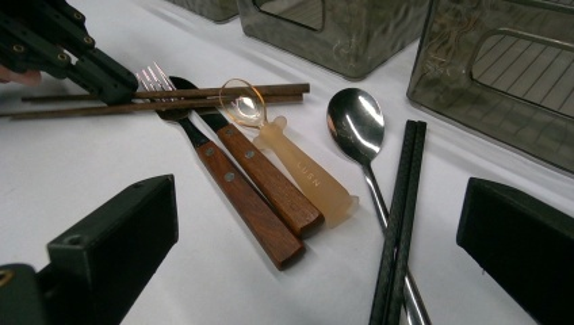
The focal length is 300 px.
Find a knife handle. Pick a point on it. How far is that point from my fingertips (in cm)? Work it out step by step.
Where the fingertips would meet: pixel (310, 179), depth ≈ 11.2 cm
Knife handle: pixel (283, 247), depth ≈ 13.7 cm
Ahead = object depth − fingertip depth = 13.7 − 11.2 = 2.5 cm
Right of the fingertips ≈ -1.0 cm
Down from the fingertips ≈ 3.3 cm
Straight-line distance = √(ahead² + right² + down²) = √(2.5² + (-1.0)² + 3.3²) = 4.3 cm
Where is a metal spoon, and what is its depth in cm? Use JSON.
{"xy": [355, 121], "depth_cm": 18.6}
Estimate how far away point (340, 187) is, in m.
0.15
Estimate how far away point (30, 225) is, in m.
0.17
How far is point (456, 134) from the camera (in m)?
0.18
